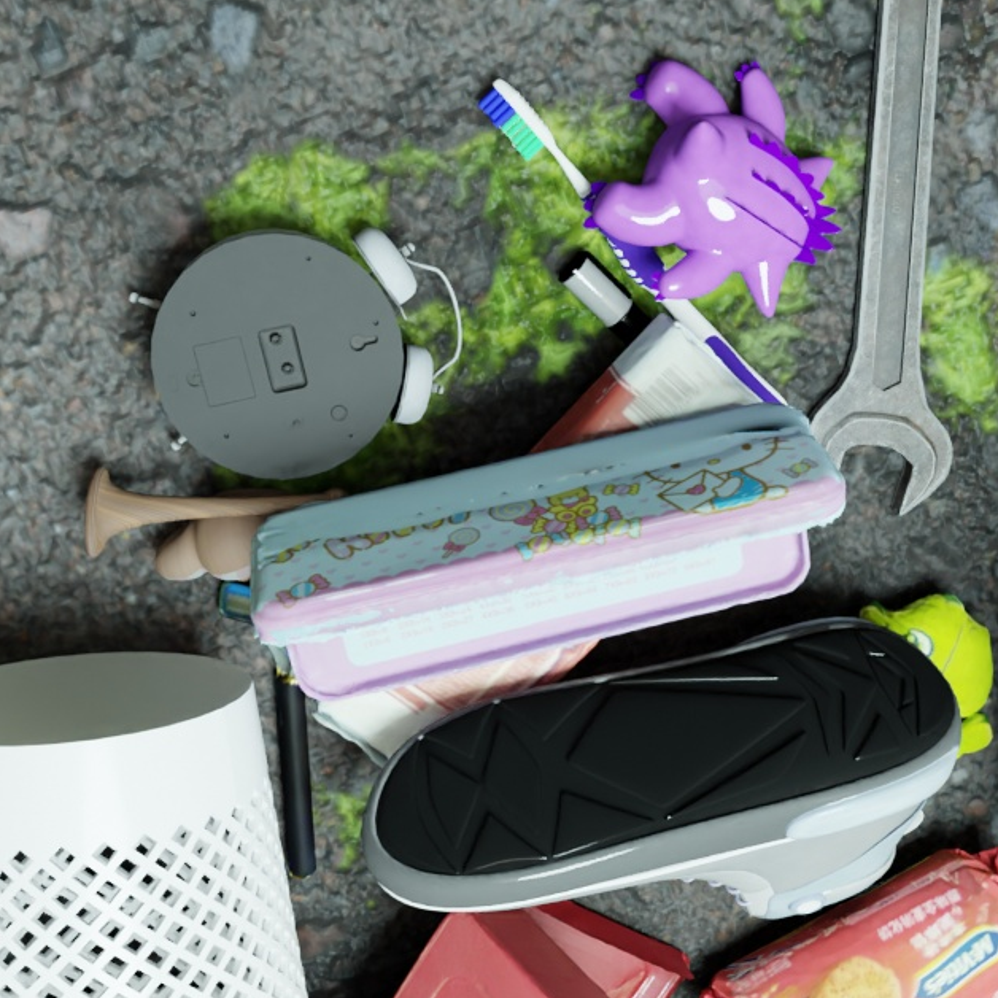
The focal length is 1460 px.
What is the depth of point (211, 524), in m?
0.566
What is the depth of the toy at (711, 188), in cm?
57.3
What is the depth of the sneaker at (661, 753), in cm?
64.0
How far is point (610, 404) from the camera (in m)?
0.593
